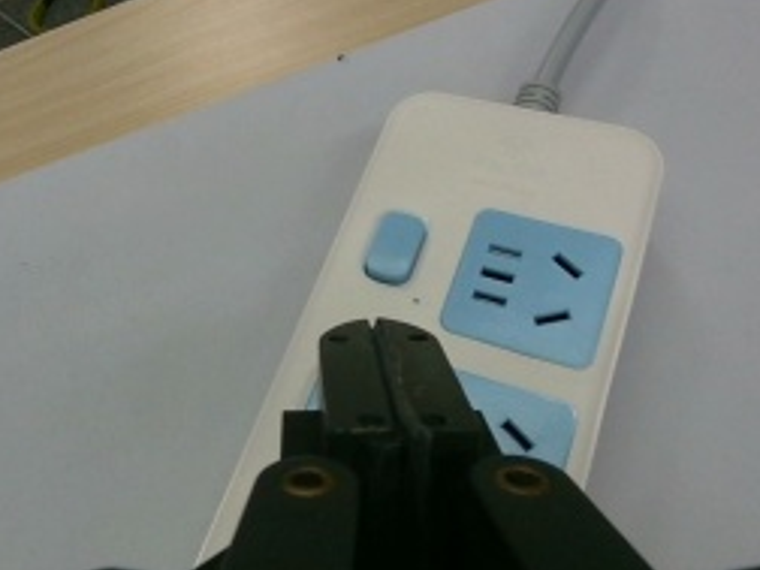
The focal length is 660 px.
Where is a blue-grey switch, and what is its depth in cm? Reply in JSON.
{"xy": [396, 248], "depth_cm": 15.7}
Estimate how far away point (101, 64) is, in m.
0.277
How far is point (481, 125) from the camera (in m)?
0.169
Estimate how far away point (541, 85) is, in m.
0.181
